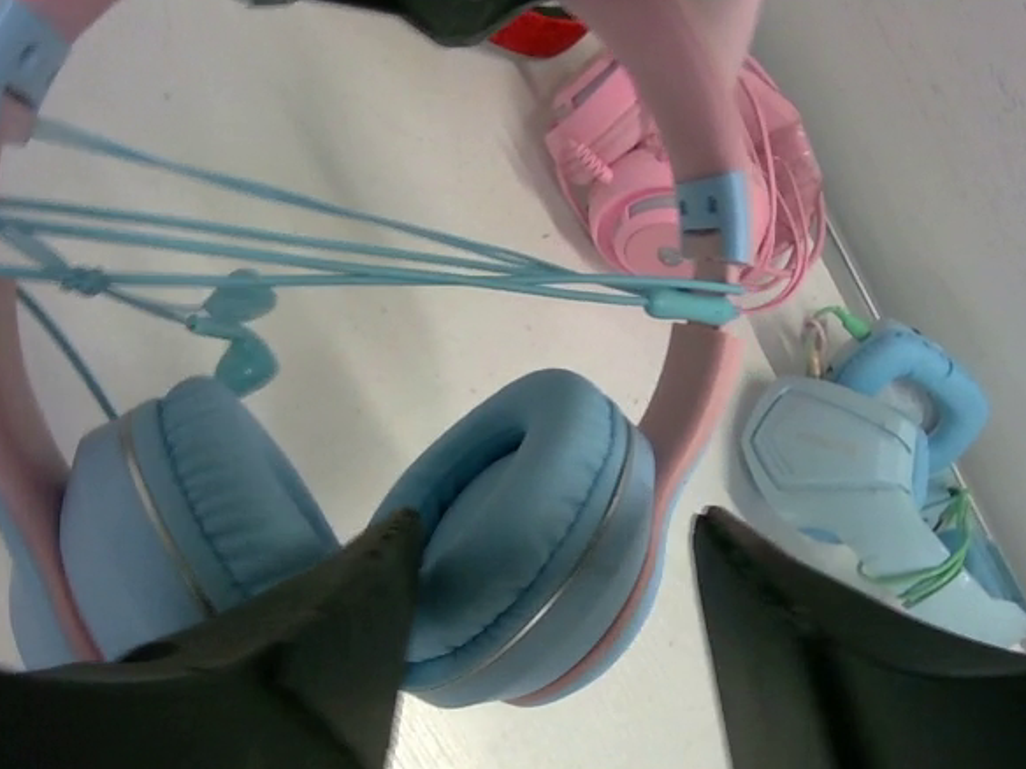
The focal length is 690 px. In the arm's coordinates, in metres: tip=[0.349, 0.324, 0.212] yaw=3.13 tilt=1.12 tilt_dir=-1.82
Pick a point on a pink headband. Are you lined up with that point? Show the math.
Pink headband: pixel (684, 76)
Spot straight below the gripper: (556, 522)
Offset right in the picture ≈ 0.022 m
Offset up in the picture ≈ 0.101 m
Picture right, in the arm's axes = (cos(yaw), sin(yaw)) = (cos(3.13), sin(3.13)) = (-1.000, 0.012)
Picture up, in the arm's axes = (-sin(yaw), cos(yaw)) = (-0.012, -1.000)
Move = offset right × picture right + offset up × picture up = 0.022 × (-1.000, 0.012) + 0.101 × (-0.012, -1.000) = (-0.023, -0.101) m
Target = tip + move = (0.349, 0.324) + (-0.023, -0.101) = (0.326, 0.223) m
Distance to move = √((-0.023)² + (-0.101)²) = 0.104 m
Lined up (within 0.02 m)? 0.104 ≥ 0.02, so no
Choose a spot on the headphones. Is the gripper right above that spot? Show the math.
Headphones: pixel (180, 513)
Spot straight below the gripper: (556, 522)
Offset right in the picture ≈ -0.071 m
Offset up in the picture ≈ 0.000 m
Picture right, in the arm's axes = (cos(yaw), sin(yaw)) = (cos(3.13), sin(3.13)) = (-1.000, 0.012)
Picture up, in the arm's axes = (-sin(yaw), cos(yaw)) = (-0.012, -1.000)
Move = offset right × picture right + offset up × picture up = -0.071 × (-1.000, 0.012) + 0.000 × (-0.012, -1.000) = (0.071, -0.001) m
Target = tip + move = (0.349, 0.324) + (0.071, -0.001) = (0.420, 0.323) m
Distance to move = √(0.071² + (-0.001)²) = 0.071 m
Lined up (within 0.02 m)? 0.071 ≥ 0.02, so no
